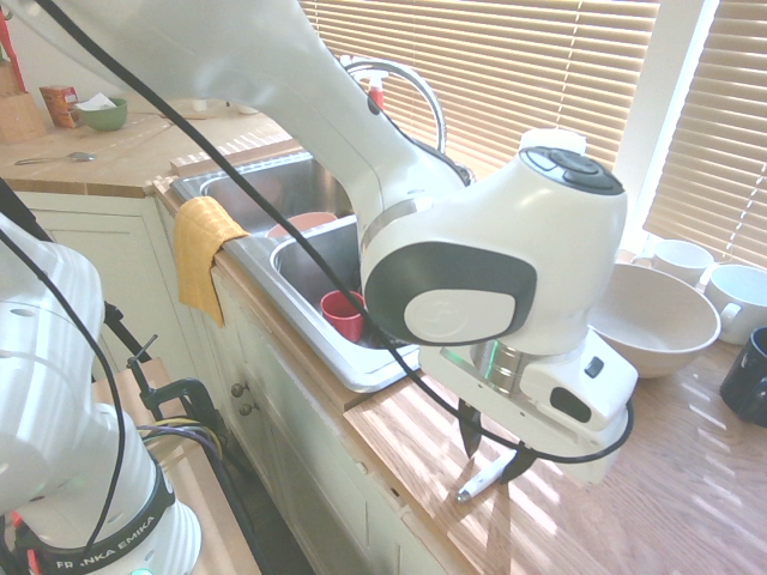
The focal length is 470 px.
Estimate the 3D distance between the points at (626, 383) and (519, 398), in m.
0.087
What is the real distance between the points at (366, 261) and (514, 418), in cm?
21.2
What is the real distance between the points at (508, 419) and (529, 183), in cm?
23.2
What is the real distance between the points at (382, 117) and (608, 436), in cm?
29.1
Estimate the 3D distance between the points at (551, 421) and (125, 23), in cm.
38.4
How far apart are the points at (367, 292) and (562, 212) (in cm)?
13.0
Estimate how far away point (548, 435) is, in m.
0.399
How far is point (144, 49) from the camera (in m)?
0.201
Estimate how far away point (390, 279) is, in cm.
29.3
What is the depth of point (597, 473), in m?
0.374
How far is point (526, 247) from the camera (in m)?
0.293
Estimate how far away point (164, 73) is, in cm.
21.6
